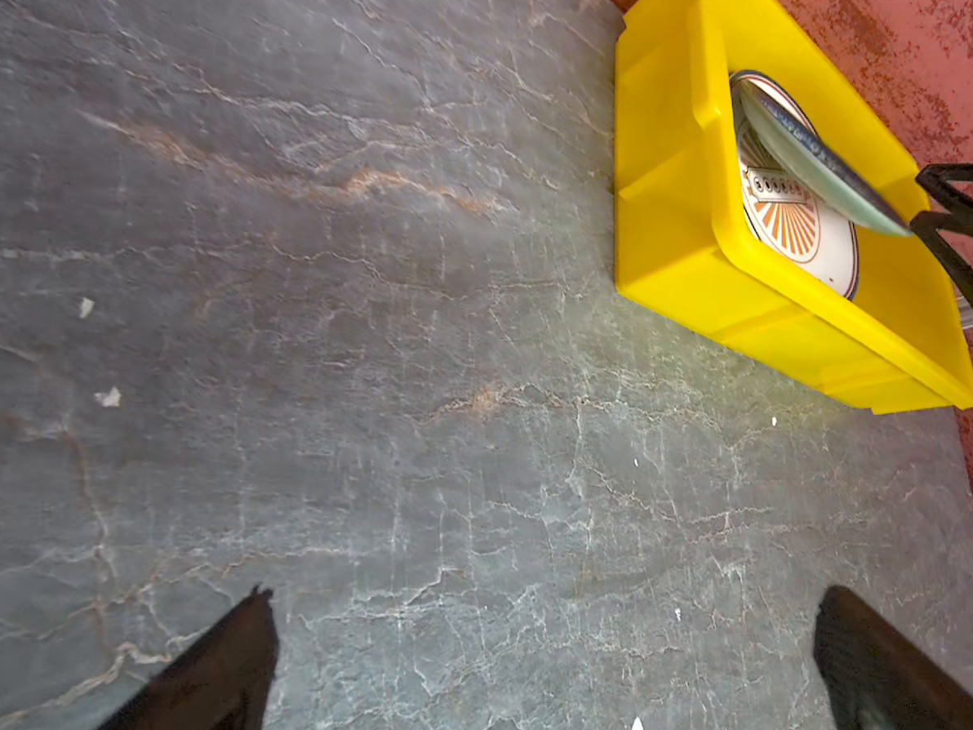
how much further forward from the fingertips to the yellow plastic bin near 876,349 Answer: About 0.257 metres.
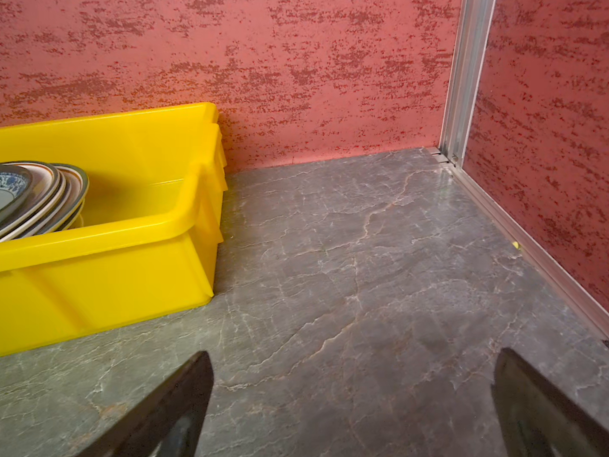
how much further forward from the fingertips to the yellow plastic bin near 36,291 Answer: About 0.083 metres.
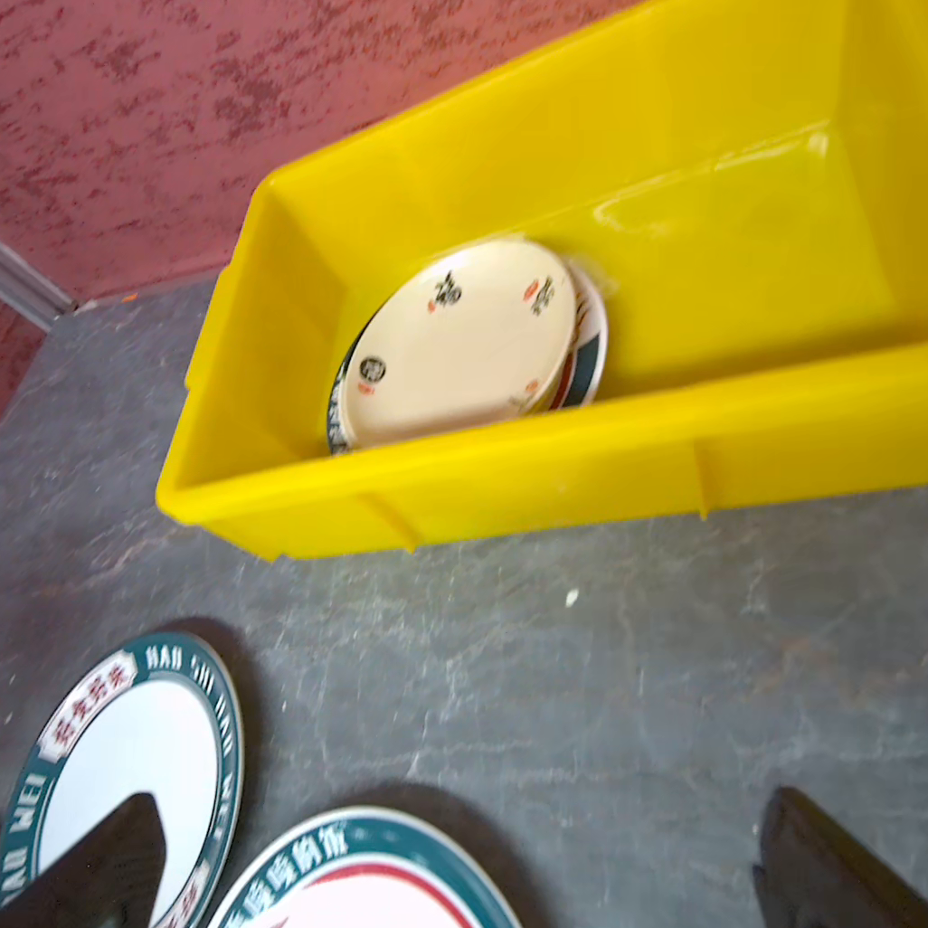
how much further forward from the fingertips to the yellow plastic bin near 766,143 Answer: About 0.342 metres.
